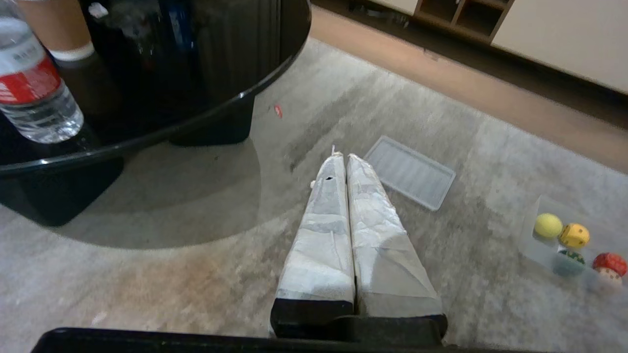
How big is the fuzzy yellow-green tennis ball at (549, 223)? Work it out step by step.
Real size ≈ 6.7 cm
Edges: (546, 236), (552, 213)
Size in pixels = √((552 - 546)² + (236 - 213)²) = 24 px
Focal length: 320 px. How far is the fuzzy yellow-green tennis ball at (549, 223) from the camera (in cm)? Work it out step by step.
Distance = focal length × real size / size in pixels = 320 × 6.7 / 24 = 89.3 cm
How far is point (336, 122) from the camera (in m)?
1.113
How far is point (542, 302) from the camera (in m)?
0.774
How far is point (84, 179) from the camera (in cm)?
76.2
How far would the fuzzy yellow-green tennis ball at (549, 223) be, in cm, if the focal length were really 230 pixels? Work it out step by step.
Distance = focal length × real size / size in pixels = 230 × 6.7 / 24 = 64.2 cm
